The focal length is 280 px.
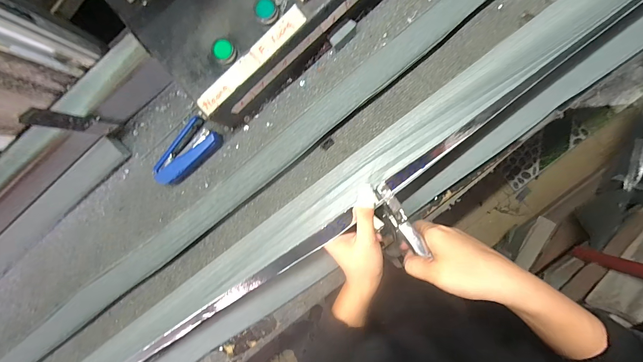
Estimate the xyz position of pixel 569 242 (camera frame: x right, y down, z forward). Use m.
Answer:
(0.865, 0.216, 0.989)

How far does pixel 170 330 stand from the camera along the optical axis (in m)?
0.342

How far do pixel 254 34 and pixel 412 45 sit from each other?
0.214 metres

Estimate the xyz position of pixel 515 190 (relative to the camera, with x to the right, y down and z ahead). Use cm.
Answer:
(86.9, 4.1, 126.7)

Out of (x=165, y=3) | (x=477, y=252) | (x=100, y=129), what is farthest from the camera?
(x=100, y=129)

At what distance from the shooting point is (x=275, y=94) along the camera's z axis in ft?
1.397

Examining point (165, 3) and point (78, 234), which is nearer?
point (165, 3)

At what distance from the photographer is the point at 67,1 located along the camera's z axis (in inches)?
13.74

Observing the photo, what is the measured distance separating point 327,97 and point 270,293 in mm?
296

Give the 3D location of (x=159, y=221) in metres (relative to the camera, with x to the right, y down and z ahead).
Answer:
(-0.256, 0.065, 0.447)

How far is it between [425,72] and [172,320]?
467 mm

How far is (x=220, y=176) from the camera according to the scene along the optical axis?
1.438 ft

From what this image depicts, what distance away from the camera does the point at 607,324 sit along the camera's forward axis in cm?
25.1

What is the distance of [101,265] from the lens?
455mm

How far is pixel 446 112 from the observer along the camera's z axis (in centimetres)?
31.3

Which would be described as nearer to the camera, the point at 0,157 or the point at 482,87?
the point at 482,87

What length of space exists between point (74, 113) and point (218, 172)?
18.7cm

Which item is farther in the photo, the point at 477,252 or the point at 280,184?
the point at 280,184

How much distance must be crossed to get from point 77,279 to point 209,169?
0.275 m

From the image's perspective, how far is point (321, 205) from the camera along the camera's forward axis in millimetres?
326

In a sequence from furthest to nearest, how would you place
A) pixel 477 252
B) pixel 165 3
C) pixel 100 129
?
pixel 100 129
pixel 165 3
pixel 477 252

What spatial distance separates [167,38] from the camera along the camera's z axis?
1.161 ft

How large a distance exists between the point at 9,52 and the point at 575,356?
602mm
